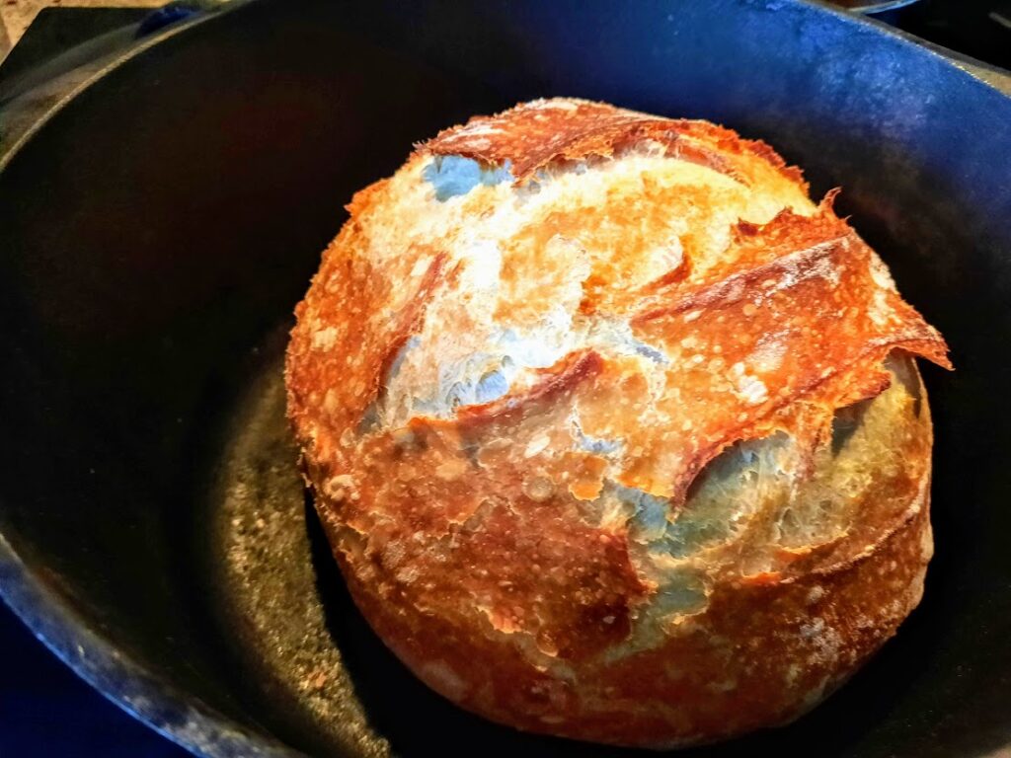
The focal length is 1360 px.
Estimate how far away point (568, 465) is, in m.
0.388
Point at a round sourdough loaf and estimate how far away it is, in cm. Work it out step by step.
Pixel: (615, 427)
Edge pixels: (372, 185), (857, 665)
Size in the image = sqrt((857 - 372)^2 + (665 - 185)^2) = 682 px
Physical size: about 20.0 cm
Distance from the camera = focal length * physical size / size in the image = 1360 * 20.0 / 682 = 39.9 cm
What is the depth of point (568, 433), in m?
0.390
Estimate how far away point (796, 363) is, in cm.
39.1
